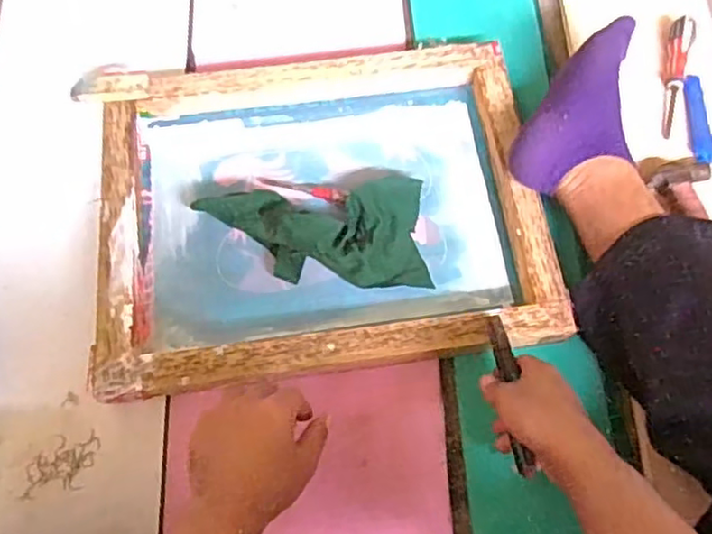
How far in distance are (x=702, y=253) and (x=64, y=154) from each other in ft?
2.263

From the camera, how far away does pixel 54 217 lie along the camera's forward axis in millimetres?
725

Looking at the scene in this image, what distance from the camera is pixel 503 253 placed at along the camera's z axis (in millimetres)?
724

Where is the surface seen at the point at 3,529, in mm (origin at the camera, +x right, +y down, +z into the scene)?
(-322, 239, 601)

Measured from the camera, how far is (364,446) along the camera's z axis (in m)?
0.642

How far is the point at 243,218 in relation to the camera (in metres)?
0.716

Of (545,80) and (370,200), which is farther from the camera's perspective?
(545,80)

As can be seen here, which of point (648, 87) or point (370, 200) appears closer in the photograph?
point (370, 200)

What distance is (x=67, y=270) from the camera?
702 mm

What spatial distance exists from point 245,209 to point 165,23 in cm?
29.4

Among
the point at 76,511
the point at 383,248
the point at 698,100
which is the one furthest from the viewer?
the point at 698,100

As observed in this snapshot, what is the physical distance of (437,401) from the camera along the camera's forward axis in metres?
0.655

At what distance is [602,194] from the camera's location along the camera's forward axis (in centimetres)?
65.4

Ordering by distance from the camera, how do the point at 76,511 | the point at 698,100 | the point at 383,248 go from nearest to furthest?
the point at 76,511, the point at 383,248, the point at 698,100

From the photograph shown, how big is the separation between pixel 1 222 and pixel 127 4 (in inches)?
12.74

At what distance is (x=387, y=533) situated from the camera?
0.616 m

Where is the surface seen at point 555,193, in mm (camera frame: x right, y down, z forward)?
(207, -76, 682)

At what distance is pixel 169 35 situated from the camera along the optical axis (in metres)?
0.823

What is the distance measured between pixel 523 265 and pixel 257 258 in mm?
285

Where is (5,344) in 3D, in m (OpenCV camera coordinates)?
(-0.361, 0.079, 0.679)

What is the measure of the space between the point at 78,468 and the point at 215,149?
0.370 meters

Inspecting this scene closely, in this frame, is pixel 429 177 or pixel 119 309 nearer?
pixel 119 309

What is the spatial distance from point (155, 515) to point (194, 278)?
239 mm
